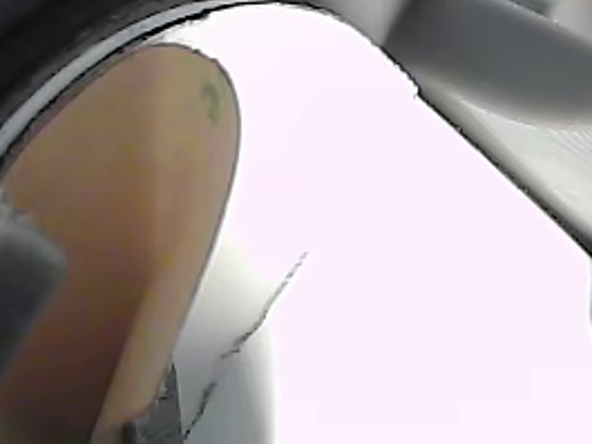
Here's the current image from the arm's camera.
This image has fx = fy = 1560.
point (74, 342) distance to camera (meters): 0.104
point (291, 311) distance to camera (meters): 0.120
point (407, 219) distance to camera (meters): 0.126
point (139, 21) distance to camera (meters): 0.097
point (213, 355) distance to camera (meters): 0.116
